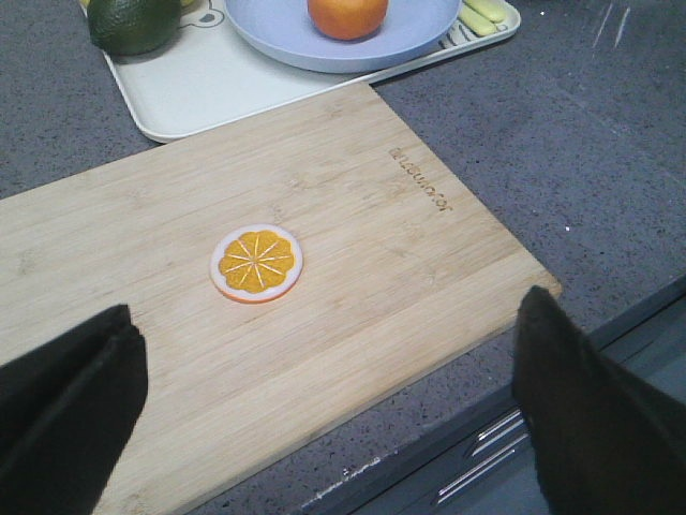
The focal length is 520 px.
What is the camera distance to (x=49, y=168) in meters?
0.396

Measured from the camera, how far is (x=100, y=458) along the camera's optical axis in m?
0.085

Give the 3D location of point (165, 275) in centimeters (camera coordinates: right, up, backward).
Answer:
(-10.9, -2.5, -32.4)

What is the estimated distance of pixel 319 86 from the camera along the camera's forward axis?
0.461 metres

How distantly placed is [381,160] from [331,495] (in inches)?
8.93

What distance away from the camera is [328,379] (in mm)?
286

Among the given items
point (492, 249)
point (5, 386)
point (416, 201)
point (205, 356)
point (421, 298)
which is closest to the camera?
point (5, 386)

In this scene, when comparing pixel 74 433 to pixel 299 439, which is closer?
pixel 74 433

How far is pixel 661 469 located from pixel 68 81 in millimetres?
513

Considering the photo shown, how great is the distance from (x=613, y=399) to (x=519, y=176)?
13.23 inches

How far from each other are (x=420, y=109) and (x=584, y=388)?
383mm

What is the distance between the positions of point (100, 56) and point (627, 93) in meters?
0.469

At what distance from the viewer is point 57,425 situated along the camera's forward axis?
0.072 metres

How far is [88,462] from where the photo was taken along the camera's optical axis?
8.1 cm

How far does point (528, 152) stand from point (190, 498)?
1.068 feet

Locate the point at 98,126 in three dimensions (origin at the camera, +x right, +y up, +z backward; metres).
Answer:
(-0.198, 0.087, -0.427)

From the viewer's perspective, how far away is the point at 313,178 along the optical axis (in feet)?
1.241

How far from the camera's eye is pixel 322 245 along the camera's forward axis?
13.45 inches

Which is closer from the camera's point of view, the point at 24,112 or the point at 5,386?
the point at 5,386

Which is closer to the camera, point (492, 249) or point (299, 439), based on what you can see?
point (299, 439)

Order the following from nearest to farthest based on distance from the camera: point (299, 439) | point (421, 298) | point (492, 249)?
point (299, 439)
point (421, 298)
point (492, 249)

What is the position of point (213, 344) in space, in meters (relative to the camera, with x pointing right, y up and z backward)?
(-0.073, -0.062, -0.296)

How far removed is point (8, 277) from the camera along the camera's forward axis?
319mm
